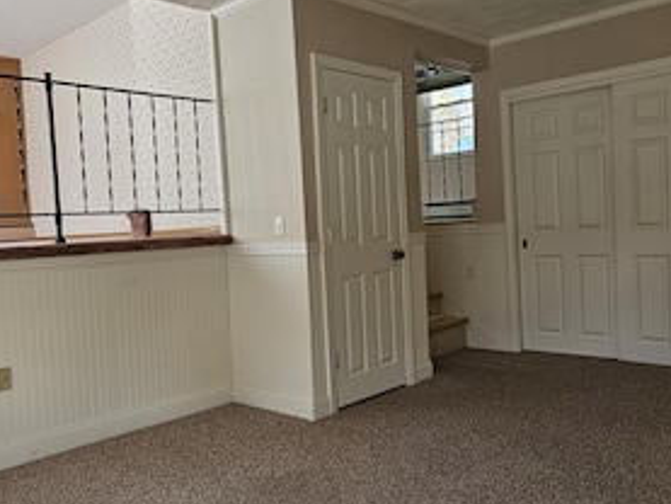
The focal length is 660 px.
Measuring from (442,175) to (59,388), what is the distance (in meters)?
5.08

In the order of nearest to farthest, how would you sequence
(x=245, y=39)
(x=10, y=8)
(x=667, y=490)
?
(x=667, y=490) → (x=245, y=39) → (x=10, y=8)

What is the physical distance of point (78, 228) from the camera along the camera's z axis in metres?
6.70

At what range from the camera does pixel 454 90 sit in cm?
723

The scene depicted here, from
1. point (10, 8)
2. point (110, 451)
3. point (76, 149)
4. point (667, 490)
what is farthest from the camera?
point (76, 149)

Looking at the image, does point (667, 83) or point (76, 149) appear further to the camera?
point (76, 149)

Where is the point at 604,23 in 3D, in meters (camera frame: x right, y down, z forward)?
(1.77, -1.53, 4.54)

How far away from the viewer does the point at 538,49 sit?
4.85m

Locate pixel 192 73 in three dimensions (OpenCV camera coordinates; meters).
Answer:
(-1.13, -1.39, 5.07)

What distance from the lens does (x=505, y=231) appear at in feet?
16.7

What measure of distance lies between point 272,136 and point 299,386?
54.8 inches

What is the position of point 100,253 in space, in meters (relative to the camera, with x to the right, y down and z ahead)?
(-1.22, 0.01, 3.32)

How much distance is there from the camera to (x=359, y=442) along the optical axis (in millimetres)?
3196

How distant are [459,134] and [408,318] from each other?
11.6ft

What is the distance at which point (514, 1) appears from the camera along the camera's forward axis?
13.7 feet

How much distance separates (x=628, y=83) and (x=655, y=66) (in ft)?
0.60

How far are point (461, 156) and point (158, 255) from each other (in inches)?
172

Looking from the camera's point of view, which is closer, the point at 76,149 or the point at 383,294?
the point at 383,294

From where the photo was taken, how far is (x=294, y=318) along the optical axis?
3.66 m

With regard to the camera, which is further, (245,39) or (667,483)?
(245,39)

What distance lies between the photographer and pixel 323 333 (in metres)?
3.64

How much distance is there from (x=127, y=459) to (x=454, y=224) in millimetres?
3234
